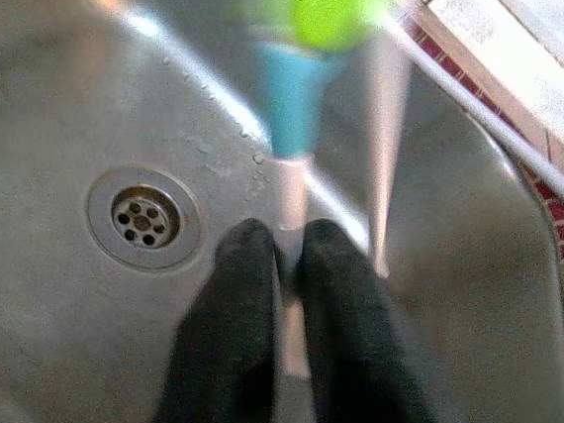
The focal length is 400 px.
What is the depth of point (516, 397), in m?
0.190
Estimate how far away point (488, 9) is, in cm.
30.9
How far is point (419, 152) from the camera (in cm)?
29.9
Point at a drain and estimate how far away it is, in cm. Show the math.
Location: (141, 211)
Opposite edges: (89, 217), (198, 217)
Size in pixels = 198 - 89 = 109 px
Real size ≈ 7.8 cm
Distance = focal length * real size / size in pixels = 400 * 7.8 / 109 = 28.6 cm
